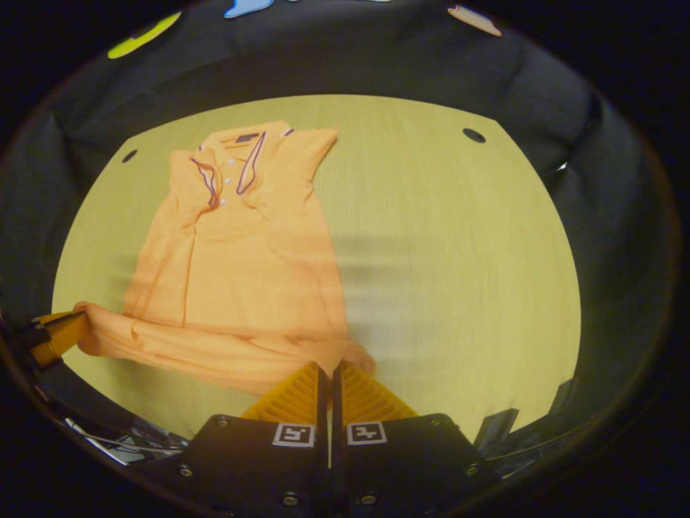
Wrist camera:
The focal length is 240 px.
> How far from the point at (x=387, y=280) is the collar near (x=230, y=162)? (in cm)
32.2 centimetres
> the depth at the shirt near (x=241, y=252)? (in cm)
25.2 centimetres
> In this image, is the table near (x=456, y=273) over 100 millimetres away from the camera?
yes
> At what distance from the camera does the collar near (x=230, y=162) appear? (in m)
0.316 metres
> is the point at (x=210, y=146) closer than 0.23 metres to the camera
no
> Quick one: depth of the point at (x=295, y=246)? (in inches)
10.0 inches
